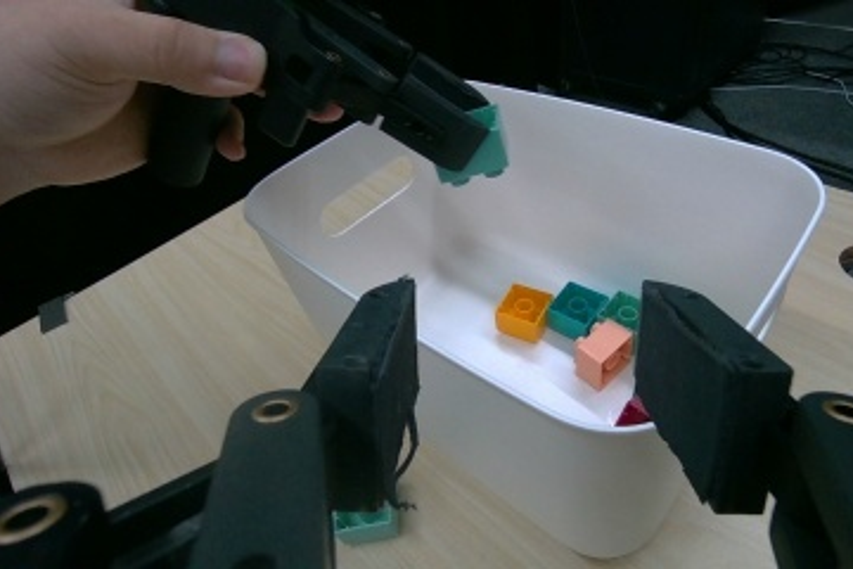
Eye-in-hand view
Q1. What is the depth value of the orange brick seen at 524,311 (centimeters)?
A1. about 36.1 cm

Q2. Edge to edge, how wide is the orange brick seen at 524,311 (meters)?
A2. about 0.034 m

